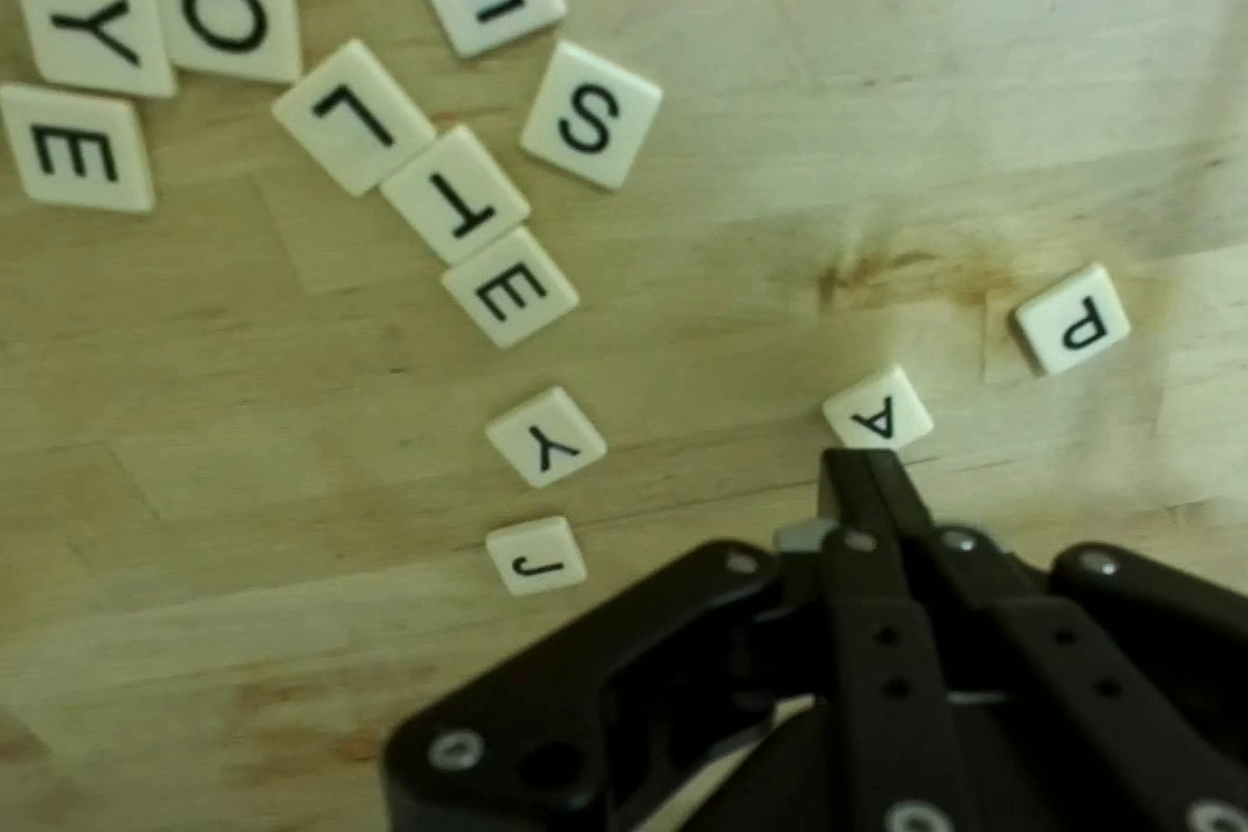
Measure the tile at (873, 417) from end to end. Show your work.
Actual size ≈ 2.0 cm
Endpoints: (836, 439), (918, 393)
Size in pixels = √((918 - 836)² + (439 - 393)²) = 94 px
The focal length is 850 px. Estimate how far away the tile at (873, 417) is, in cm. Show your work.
Distance from the camera = focal length · actual size / size in pixels = 850 · 2.0 / 94 = 18.1 cm
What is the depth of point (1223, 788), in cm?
7.2
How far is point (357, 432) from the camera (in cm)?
17.7
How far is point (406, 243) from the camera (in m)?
0.155
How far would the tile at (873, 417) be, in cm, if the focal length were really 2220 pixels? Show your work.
Distance from the camera = focal length · actual size / size in pixels = 2220 · 2.0 / 94 = 47.2 cm
